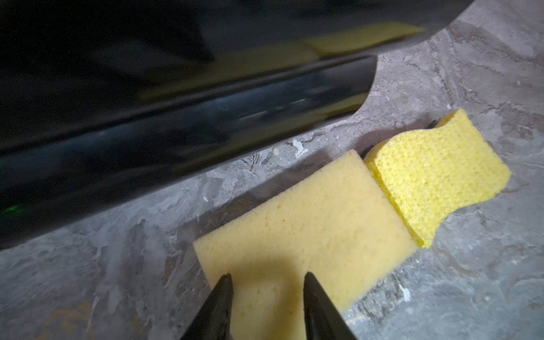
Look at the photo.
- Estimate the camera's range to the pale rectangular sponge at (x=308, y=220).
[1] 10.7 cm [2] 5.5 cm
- 1
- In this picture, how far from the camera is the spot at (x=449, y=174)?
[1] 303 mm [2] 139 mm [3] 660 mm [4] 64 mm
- 2
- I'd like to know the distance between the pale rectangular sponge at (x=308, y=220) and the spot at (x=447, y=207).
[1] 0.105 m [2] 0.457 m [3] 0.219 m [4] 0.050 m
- 1
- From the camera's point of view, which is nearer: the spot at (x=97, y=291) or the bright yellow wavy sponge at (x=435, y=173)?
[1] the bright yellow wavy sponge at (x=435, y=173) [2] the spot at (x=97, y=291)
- 2
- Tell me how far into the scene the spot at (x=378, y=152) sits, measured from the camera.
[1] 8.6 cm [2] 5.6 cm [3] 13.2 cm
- 3
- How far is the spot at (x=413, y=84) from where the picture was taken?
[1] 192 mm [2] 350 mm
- 1
